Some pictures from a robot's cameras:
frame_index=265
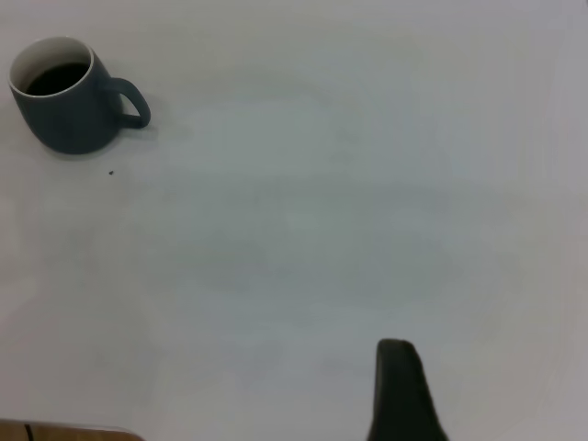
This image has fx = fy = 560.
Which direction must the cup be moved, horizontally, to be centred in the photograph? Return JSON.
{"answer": "right"}
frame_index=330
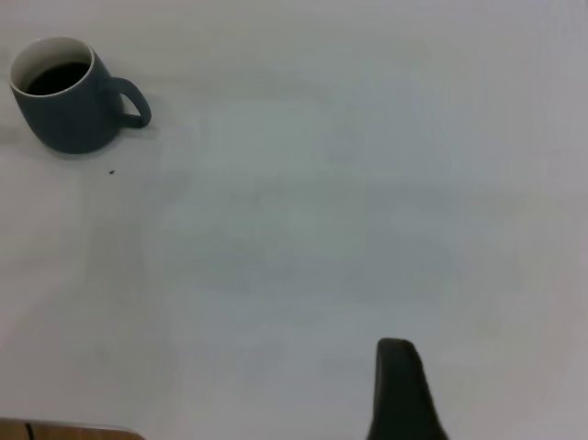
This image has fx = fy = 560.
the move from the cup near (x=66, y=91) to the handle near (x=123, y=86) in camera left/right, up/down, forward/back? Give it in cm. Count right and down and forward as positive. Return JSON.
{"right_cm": 4.2, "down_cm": -1.4, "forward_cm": 3.4}
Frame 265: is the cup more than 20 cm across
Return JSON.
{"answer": false}
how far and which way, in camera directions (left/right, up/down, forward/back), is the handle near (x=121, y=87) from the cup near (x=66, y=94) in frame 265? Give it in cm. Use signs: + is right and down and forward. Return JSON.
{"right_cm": 4.1, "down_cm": -1.5, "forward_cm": 3.1}
